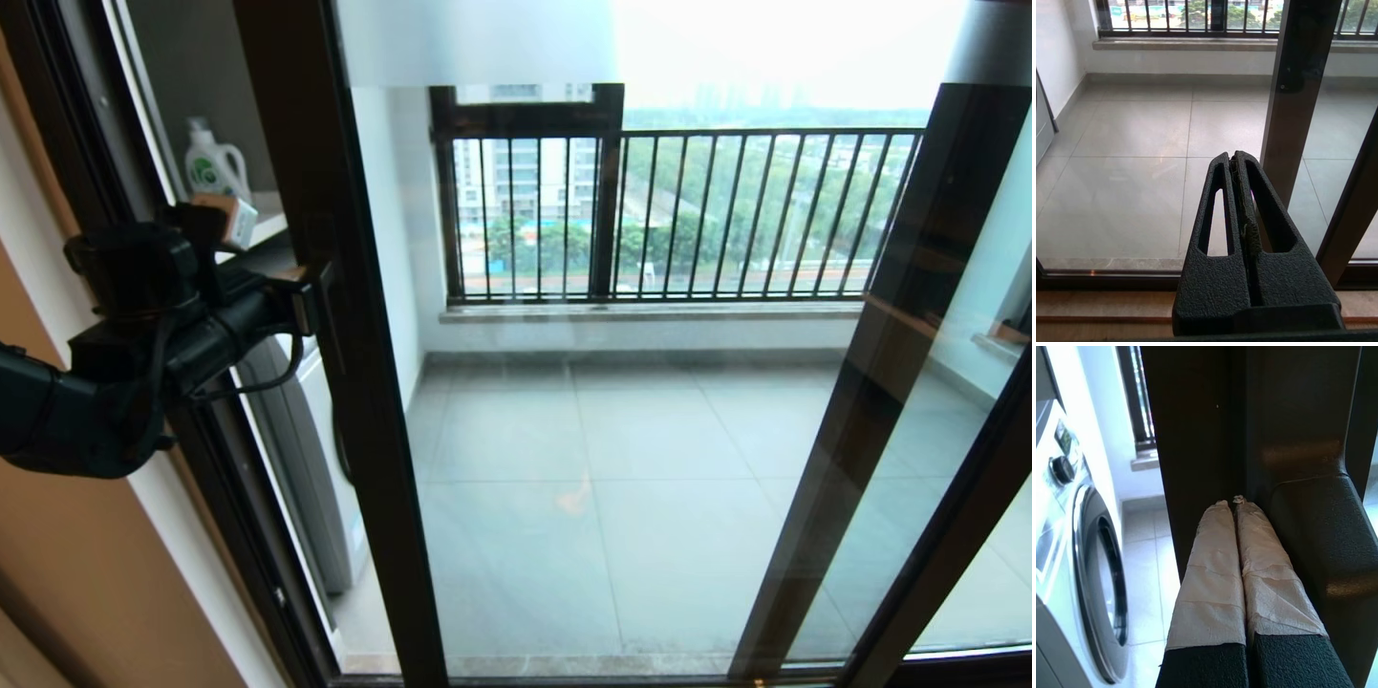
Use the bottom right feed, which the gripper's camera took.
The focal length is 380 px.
What distance separates the spot at (x=1071, y=558) from the camera? Report lengths in meters. Answer in a sentence. -> The spot at (x=1071, y=558) has a depth from the camera of 0.71 meters.
Next, the distance between the spot at (x=1137, y=417) and the spot at (x=1054, y=398). Report lengths in meters. Answer in a sentence. -> The direct distance between the spot at (x=1137, y=417) and the spot at (x=1054, y=398) works out to 0.85 meters.
What is the distance between the camera and the spot at (x=1151, y=486)? Report lengths in meters. Answer in a sentence. -> The distance between the camera and the spot at (x=1151, y=486) comes out to 1.95 meters.
Pick the nearer of the spot at (x=1152, y=655) and the spot at (x=1054, y=398). Answer in a sentence. -> Between the spot at (x=1054, y=398) and the spot at (x=1152, y=655), the nearer to the camera turns out to be the spot at (x=1054, y=398).
Work out how far the spot at (x=1152, y=655) is from the spot at (x=1151, y=486). Report lengths in meters. Answer in a sentence. -> The real-world distance between the spot at (x=1152, y=655) and the spot at (x=1151, y=486) is approximately 0.92 meters.
